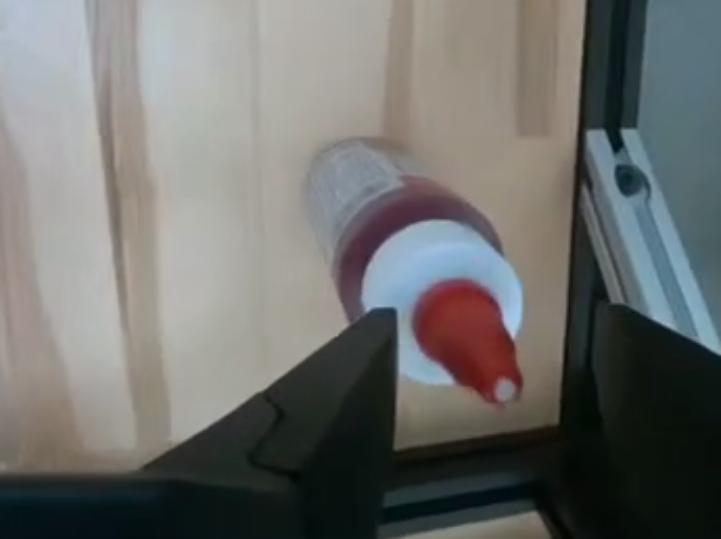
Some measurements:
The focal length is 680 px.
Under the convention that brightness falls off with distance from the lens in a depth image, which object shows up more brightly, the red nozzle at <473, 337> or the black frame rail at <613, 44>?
The red nozzle.
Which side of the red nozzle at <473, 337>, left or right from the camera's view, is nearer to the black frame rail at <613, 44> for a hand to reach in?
Right.
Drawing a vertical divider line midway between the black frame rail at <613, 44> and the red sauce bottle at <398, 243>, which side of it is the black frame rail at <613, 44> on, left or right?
Right.
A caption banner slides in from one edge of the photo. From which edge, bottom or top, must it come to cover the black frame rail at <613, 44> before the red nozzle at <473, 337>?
Top.
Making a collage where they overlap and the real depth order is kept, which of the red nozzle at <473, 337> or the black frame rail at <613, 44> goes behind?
The black frame rail.
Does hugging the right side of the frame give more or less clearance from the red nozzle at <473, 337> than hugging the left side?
Less.
